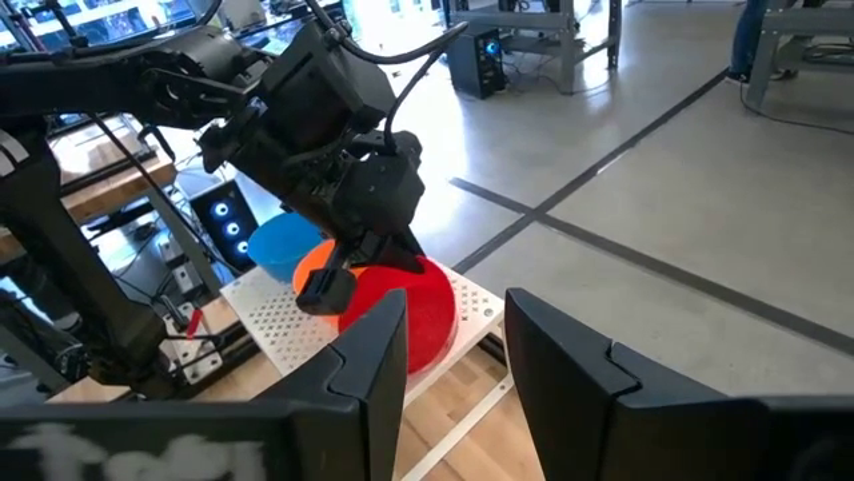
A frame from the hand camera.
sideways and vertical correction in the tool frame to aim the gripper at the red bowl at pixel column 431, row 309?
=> Left 0.4 centimeters; down 16.2 centimeters.
